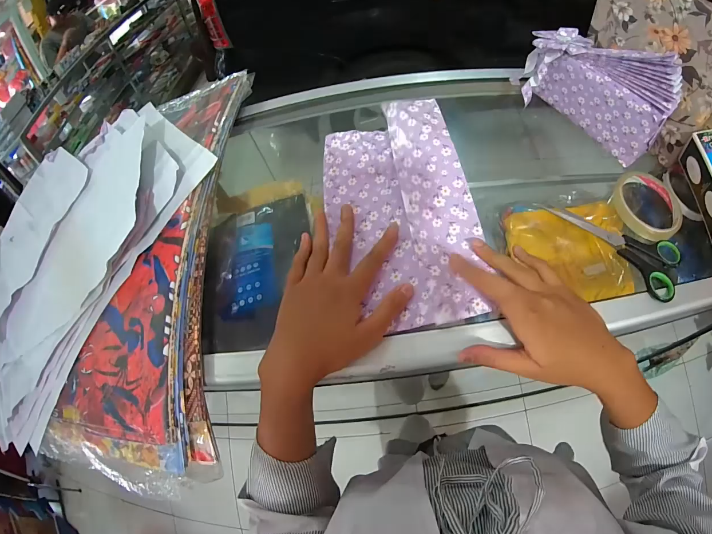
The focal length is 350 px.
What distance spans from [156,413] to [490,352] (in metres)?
0.298

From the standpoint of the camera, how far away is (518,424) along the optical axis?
1113mm

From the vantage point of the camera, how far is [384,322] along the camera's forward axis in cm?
27.5

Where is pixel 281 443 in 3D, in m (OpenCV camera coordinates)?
(-0.069, 0.144, 0.263)

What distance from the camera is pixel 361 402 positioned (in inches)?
49.17

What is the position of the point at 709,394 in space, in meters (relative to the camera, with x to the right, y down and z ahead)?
(1.550, 0.598, 0.895)

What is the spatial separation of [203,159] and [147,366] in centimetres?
23.4

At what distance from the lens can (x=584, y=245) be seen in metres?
0.439

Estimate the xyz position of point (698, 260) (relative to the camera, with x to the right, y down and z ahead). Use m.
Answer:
(0.517, -0.013, 0.348)

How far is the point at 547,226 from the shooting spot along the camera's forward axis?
47.1 centimetres

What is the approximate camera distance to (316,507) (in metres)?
0.291

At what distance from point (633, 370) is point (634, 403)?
0.100ft

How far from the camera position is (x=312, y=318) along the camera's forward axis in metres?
0.267

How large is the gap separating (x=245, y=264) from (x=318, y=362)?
11.68 inches

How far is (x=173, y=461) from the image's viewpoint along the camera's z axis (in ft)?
0.825

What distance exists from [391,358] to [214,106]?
0.417 metres

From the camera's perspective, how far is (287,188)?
1.964 ft
